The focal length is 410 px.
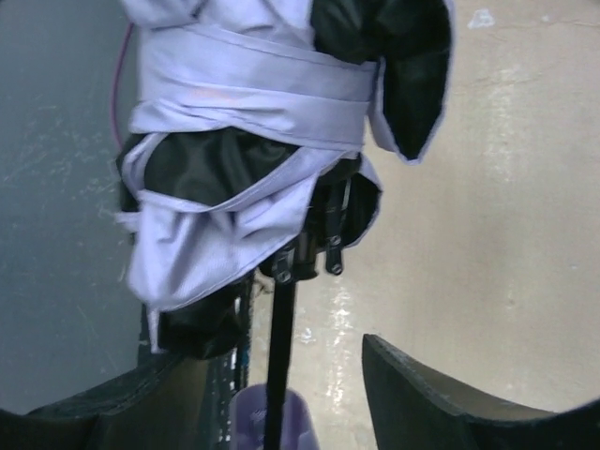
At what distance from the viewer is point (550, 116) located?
284 mm

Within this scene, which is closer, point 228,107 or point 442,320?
point 228,107

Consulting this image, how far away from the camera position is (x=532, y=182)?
28.5 cm

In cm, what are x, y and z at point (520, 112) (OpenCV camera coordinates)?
(15.6, -8.0, 29.2)

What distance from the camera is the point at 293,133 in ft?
0.302

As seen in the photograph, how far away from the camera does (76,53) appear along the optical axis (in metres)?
0.483

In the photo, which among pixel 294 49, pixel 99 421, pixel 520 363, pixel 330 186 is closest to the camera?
pixel 99 421

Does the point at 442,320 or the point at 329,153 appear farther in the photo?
the point at 442,320

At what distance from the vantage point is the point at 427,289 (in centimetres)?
30.6

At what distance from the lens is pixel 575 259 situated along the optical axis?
0.271 meters

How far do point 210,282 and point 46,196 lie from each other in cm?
47.8

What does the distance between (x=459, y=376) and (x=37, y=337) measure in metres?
0.455

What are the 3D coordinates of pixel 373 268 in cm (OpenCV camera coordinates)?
(5.8, 3.4, 32.4)

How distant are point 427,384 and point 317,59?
0.251 feet

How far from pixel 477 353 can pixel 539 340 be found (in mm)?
40

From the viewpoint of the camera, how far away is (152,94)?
0.097 m

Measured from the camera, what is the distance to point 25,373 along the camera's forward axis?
1.518 feet

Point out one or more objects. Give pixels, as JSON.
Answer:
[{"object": "handle", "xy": [272, 424]}, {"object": "shaft", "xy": [281, 328]}]
